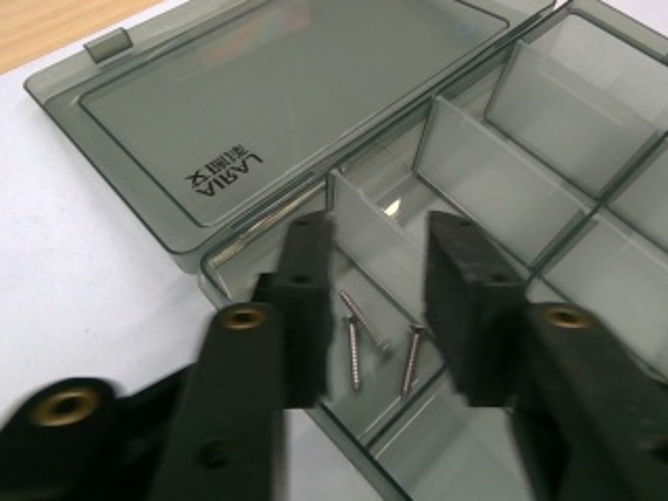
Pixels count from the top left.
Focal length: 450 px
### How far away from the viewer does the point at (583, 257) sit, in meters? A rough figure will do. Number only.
0.15

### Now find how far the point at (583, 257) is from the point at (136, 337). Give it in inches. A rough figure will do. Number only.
6

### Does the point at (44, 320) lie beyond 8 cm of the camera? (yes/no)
Yes

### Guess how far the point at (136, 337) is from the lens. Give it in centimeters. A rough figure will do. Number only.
16

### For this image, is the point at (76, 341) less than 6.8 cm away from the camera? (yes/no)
No

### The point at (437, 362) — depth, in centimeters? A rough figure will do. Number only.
15

